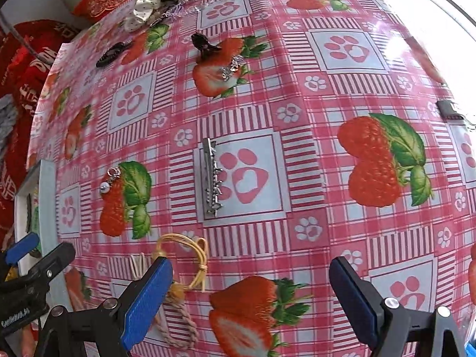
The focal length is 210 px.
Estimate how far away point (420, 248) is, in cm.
13.0
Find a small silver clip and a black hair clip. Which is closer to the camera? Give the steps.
Small silver clip: at (212, 191), depth ≈ 16.8 cm
Black hair clip: at (111, 55), depth ≈ 23.0 cm
Comparison: 16.8 < 23.0
Answer: small silver clip
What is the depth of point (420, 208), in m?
0.134
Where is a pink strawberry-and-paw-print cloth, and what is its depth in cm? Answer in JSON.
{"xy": [338, 156], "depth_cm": 15.2}
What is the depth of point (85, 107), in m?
0.238
